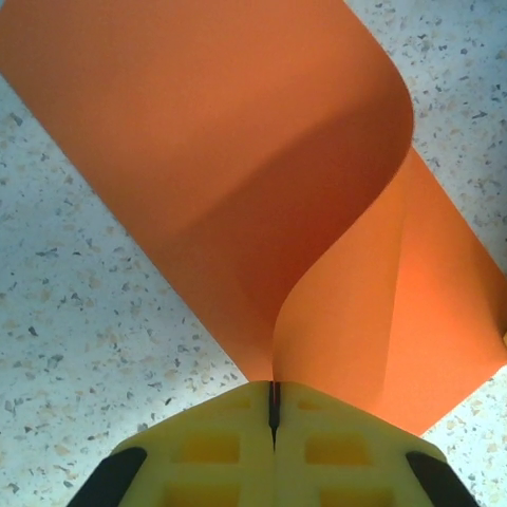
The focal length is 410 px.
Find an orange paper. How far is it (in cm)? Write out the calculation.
Location: (239, 129)
Edge pixels: (155, 263), (395, 69)
Size in pixels = √((395 - 155)² + (263 - 69)²) = 309 px
Real size ≈ 10.5 cm
Distance = focal length × real size / size in pixels = 410 × 10.5 / 309 = 13.9 cm
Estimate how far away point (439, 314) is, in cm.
14.6
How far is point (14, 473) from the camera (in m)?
0.135
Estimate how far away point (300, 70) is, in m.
0.138
